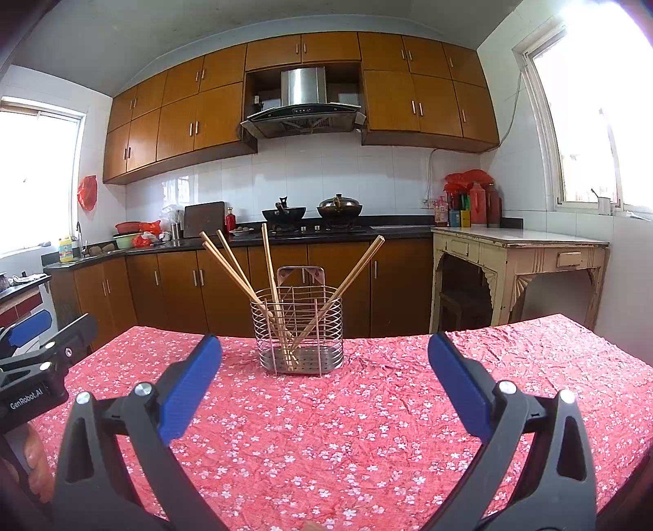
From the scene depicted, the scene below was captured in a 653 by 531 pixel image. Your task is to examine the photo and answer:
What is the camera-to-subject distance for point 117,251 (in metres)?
1.539

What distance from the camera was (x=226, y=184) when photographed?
192.4cm

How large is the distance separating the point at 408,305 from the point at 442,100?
1.503m

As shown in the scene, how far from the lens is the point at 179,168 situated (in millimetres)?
1887

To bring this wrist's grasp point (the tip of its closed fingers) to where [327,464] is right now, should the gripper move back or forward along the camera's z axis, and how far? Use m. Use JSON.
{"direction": "forward", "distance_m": 0.074}

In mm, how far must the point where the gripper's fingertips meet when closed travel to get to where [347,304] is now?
1403

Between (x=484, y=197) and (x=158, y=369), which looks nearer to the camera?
(x=158, y=369)

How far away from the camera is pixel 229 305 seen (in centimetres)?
153.4

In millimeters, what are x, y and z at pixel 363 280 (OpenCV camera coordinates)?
(226, 82, 1476)

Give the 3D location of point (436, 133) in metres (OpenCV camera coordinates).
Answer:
(0.781, -0.930, 1.459)

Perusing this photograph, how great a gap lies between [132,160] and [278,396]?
7.528 ft

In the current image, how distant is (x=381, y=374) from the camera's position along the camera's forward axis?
1.201ft

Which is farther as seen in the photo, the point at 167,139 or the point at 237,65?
the point at 167,139

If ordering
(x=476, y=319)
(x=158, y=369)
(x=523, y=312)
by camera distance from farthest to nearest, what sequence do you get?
(x=523, y=312)
(x=476, y=319)
(x=158, y=369)

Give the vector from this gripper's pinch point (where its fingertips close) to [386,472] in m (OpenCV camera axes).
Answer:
(0.060, 0.173, 0.056)

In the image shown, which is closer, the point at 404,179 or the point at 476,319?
the point at 476,319

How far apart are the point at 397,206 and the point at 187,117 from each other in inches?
72.17

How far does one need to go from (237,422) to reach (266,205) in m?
1.851

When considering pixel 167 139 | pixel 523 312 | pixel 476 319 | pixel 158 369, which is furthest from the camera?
pixel 167 139

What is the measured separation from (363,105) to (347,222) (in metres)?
0.886

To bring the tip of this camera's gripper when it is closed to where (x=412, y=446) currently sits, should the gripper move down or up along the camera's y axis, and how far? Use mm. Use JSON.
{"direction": "down", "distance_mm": 165}

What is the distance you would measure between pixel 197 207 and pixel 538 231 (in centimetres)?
258.0

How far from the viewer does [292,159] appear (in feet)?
6.145

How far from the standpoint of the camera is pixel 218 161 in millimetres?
1892

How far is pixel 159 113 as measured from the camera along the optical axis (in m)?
1.461

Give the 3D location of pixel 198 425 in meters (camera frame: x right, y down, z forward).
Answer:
(-0.164, 0.205, 0.246)

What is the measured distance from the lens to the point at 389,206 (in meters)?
1.916
